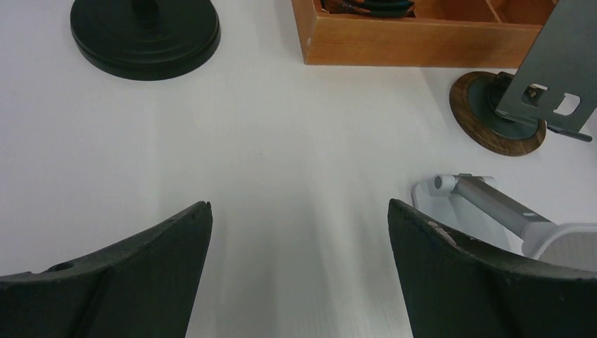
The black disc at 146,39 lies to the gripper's left.
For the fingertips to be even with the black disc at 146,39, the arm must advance 14.7 centimeters.
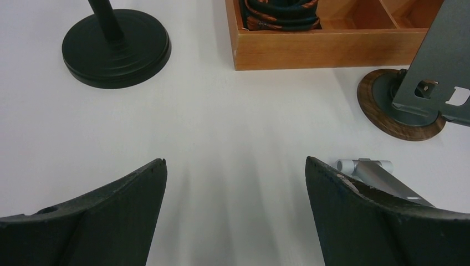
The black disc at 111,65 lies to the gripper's left.
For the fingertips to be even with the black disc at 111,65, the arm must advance 13.0 centimeters.
